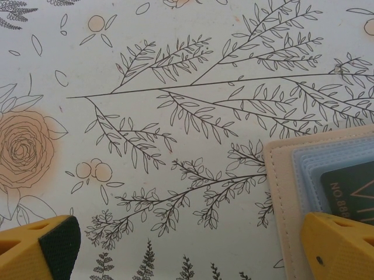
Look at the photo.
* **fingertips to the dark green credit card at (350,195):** 6.7 centimetres.
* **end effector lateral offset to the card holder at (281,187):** 4.0 centimetres right.
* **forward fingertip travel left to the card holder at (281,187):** 1.3 centimetres.
